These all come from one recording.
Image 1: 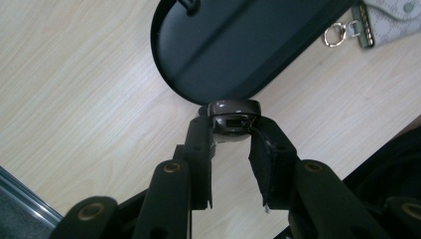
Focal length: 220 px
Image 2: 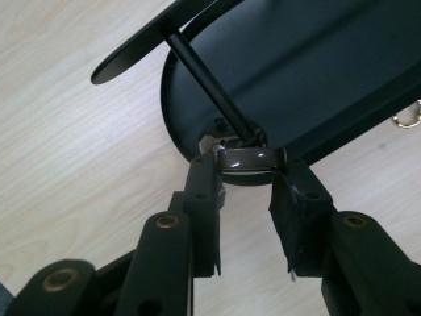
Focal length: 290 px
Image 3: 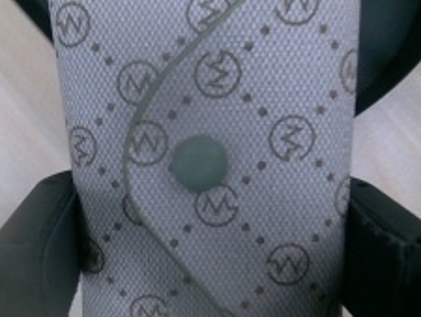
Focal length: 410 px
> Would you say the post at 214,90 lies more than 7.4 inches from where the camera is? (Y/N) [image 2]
N
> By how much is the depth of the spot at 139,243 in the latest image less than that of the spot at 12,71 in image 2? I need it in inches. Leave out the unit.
7.1
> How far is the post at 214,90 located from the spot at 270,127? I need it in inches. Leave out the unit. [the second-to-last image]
6.2
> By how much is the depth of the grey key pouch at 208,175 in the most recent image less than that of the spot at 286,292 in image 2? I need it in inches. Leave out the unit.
9.3
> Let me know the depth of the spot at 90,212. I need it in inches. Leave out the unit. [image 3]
3.1
